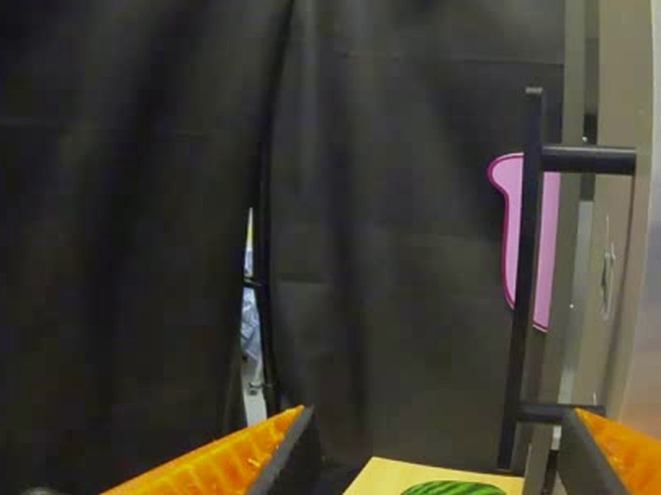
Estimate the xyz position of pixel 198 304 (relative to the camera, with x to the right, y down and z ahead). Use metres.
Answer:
(-0.165, 0.082, 0.635)

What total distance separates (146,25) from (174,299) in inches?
13.51

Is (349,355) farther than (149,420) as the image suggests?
Yes

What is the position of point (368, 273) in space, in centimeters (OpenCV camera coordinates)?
(5.8, 4.6, 80.2)

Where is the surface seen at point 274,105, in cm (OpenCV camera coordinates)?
(-8.6, -22.6, 72.0)

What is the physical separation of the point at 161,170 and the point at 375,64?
1.249 ft

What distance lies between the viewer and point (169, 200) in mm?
568

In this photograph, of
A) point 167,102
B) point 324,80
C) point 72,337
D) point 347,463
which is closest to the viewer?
point 72,337

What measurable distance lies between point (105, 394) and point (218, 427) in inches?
9.16

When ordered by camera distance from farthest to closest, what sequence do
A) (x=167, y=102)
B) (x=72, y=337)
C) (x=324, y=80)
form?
(x=324, y=80)
(x=167, y=102)
(x=72, y=337)

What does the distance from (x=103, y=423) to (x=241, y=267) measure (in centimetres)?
30.6

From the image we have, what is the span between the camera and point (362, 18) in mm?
730

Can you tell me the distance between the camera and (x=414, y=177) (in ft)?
2.449

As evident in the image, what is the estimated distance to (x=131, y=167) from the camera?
0.509 metres

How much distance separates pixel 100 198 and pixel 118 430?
279 mm

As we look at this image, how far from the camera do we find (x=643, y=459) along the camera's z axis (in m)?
0.100

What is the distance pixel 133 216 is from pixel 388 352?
47.2 centimetres

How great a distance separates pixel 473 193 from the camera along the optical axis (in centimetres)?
71.8

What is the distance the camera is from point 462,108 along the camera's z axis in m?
0.700

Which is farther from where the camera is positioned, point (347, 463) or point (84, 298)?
point (347, 463)

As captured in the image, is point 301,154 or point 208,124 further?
point 301,154

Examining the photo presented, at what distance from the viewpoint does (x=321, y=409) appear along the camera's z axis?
809 millimetres

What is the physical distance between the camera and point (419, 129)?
2.395ft
